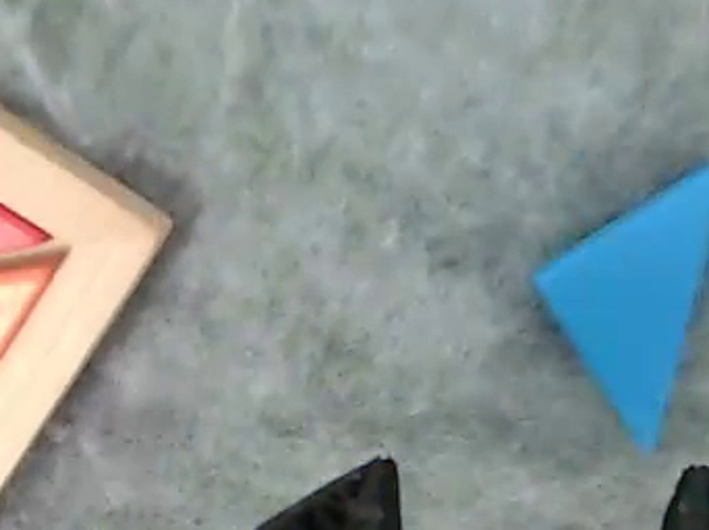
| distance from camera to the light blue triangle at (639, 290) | 14 centimetres |
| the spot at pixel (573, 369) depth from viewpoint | 15 centimetres |
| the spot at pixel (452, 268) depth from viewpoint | 15 centimetres |
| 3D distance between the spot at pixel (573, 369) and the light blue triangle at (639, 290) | 2 centimetres |
